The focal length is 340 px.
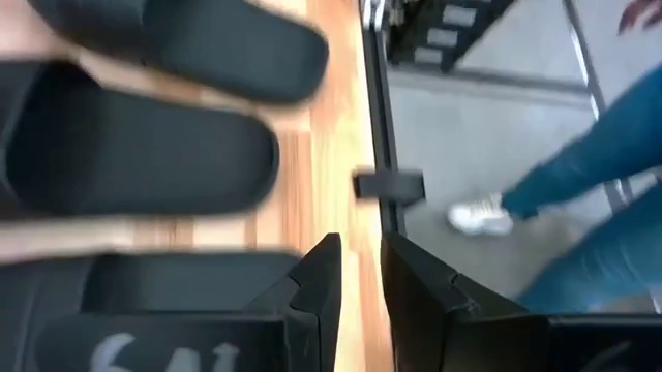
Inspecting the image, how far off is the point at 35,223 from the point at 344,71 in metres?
0.27

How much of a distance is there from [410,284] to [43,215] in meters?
0.23

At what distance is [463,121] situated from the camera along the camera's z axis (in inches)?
55.43

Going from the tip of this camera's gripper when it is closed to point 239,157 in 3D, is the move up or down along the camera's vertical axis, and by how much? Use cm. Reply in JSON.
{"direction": "up", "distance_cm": 4.2}

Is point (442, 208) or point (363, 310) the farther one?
point (442, 208)

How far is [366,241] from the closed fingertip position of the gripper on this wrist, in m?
0.17

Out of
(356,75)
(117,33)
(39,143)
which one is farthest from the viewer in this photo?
(356,75)

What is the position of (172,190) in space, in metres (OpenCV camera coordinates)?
(-0.110, 0.001, 0.227)

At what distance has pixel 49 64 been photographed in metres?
0.20

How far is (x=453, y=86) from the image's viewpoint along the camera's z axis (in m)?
1.45

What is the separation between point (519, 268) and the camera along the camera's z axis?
125.3cm

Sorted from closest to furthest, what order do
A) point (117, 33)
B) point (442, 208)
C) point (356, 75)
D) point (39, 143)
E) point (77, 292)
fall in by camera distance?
point (77, 292) → point (39, 143) → point (117, 33) → point (356, 75) → point (442, 208)

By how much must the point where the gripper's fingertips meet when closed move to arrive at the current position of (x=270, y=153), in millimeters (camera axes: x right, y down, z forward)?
(-56, -45, 133)

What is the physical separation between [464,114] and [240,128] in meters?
1.36

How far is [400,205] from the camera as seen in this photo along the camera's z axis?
292 mm

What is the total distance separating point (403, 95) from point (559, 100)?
824 mm

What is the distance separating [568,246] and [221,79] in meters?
1.53

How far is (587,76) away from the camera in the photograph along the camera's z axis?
5.558ft

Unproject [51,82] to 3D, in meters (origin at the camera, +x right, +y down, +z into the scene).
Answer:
(-0.174, -0.066, 0.203)

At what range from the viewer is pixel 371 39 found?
1.110ft

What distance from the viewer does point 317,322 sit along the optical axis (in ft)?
0.17

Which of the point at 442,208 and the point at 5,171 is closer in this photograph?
the point at 5,171

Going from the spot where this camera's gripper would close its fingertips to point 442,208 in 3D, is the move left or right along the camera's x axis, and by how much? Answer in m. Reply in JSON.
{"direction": "right", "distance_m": 0.399}

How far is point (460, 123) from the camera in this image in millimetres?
1399

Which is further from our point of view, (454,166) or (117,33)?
(454,166)

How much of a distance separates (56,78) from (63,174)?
0.06 metres

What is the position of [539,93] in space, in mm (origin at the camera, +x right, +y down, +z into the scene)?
(978, -454, 1573)
